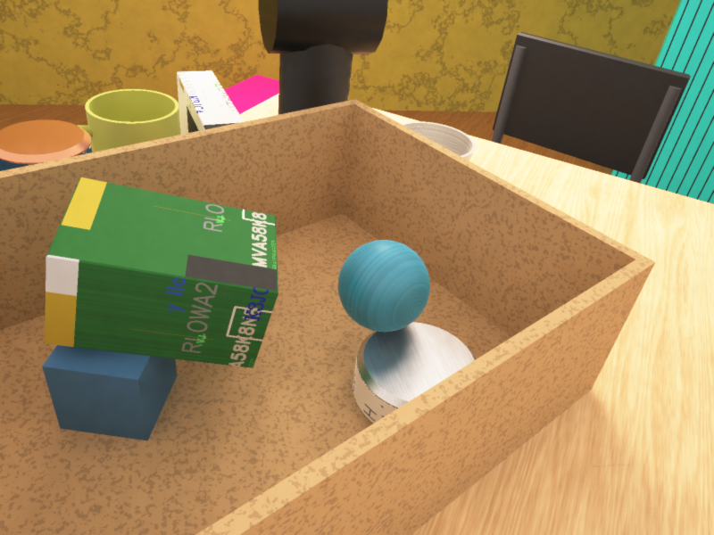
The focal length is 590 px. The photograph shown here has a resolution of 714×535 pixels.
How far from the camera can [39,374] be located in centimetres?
40.0

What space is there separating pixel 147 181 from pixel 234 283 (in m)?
0.17

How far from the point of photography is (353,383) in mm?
410

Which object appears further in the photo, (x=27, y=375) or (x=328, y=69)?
(x=328, y=69)

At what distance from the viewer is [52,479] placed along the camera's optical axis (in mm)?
341

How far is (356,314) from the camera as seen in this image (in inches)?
15.59

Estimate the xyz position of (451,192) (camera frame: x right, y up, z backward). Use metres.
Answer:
(0.077, 0.062, -0.484)

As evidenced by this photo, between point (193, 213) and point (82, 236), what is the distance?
0.220 ft

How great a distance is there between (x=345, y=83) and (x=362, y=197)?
12.4 cm

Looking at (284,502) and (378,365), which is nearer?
(284,502)

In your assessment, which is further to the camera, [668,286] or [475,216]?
[668,286]

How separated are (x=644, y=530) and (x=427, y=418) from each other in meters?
0.19

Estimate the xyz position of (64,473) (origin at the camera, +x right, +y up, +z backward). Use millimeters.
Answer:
(-170, -119, -345)

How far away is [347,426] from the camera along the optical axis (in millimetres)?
394

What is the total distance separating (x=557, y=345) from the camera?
33.4 centimetres

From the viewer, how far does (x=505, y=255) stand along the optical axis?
0.46m

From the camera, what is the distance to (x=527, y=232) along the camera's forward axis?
43.8cm
